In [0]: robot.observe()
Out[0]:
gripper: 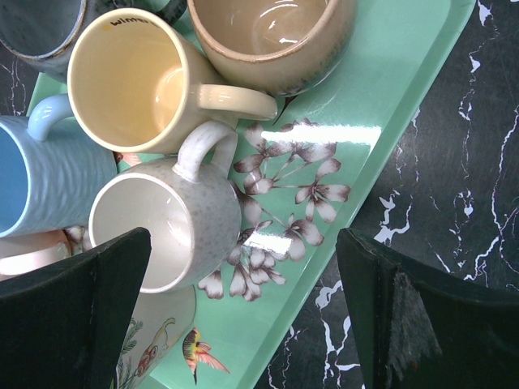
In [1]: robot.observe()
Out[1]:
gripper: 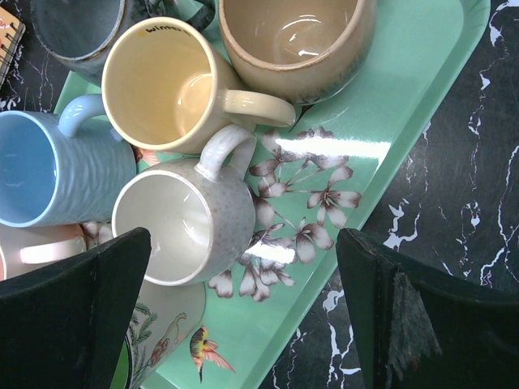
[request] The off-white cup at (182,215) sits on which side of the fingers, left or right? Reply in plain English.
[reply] To line up with the off-white cup at (182,215), the gripper must shift left.
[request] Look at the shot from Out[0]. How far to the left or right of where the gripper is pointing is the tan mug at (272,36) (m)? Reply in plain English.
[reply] Relative to the jaws, the side-to-side position of the tan mug at (272,36) is 0.020m right.
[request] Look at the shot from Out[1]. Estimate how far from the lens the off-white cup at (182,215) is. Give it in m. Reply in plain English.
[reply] Seen from the camera, the off-white cup at (182,215) lies at a depth of 0.289m.
